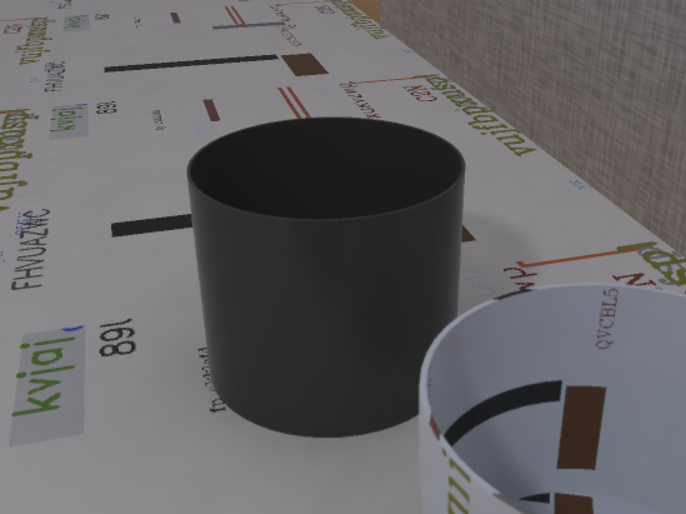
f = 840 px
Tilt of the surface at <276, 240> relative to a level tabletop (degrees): 90
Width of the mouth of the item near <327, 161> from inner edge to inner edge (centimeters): 11.3
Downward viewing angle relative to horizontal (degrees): 28
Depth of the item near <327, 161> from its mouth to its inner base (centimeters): 9.4
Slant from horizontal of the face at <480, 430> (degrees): 84
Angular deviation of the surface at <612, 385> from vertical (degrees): 5
